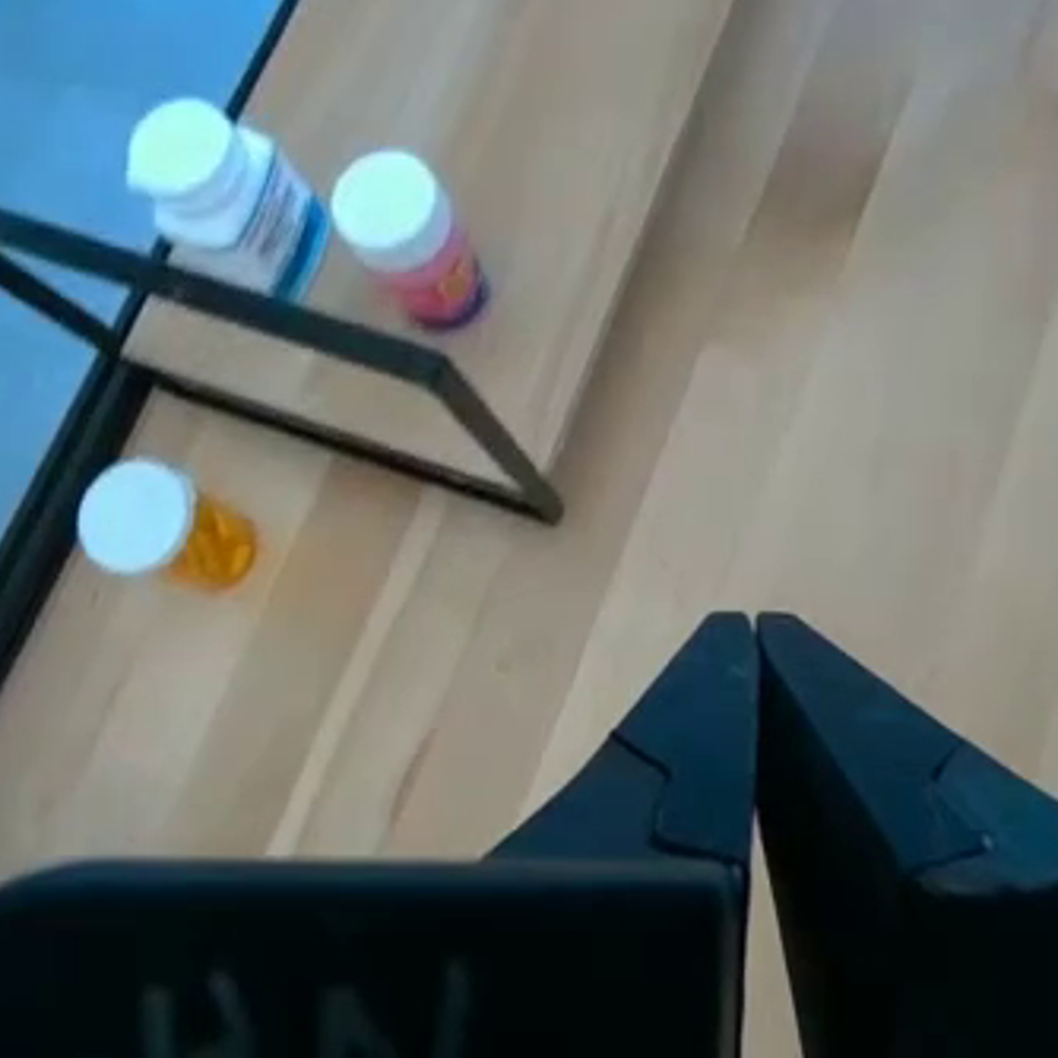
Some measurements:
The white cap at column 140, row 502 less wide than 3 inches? yes
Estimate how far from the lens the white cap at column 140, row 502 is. Its depth is about 40.3 centimetres.
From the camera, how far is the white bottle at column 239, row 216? I'd say 37.9 centimetres.
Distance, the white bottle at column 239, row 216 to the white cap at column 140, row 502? Close to 11.9 centimetres.
